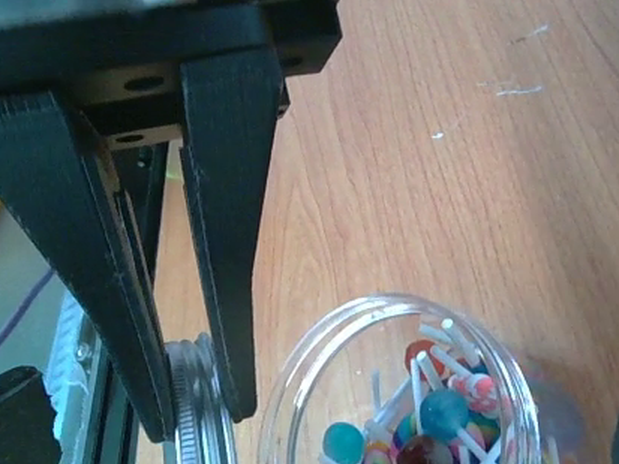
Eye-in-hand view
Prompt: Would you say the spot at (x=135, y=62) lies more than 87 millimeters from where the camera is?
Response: Yes

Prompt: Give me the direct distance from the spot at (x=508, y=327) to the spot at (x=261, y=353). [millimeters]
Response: 129 millimeters

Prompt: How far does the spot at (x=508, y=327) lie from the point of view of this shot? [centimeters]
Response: 21.0 centimeters

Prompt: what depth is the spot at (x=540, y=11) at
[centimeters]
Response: 25.7 centimeters

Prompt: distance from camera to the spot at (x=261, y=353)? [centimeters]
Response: 29.3 centimeters

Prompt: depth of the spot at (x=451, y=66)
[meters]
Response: 0.282 meters

